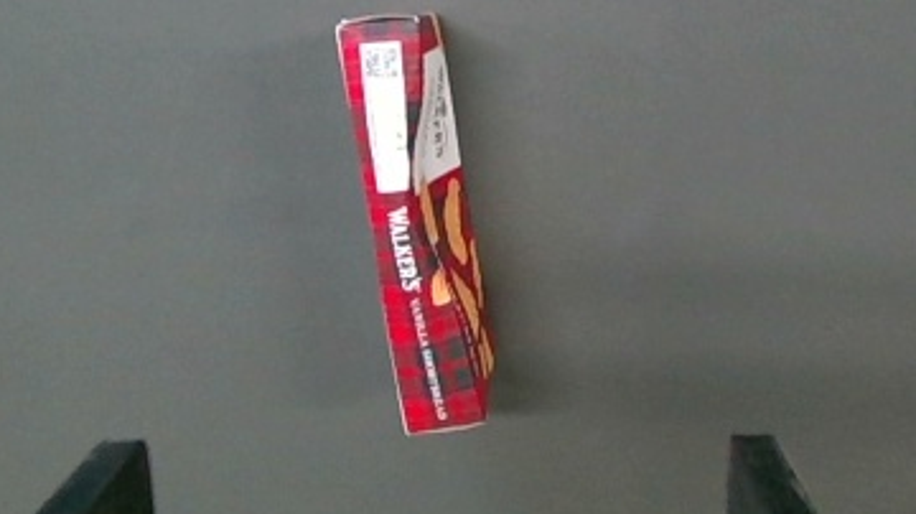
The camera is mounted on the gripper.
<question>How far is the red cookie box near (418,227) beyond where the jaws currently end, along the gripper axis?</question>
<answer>about 13.9 inches</answer>
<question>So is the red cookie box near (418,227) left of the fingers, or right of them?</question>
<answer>left</answer>
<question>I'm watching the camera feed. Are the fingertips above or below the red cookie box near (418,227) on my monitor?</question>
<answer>below</answer>
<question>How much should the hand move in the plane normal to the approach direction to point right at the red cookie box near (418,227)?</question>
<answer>left by 1.3 inches; down by 2.3 inches</answer>
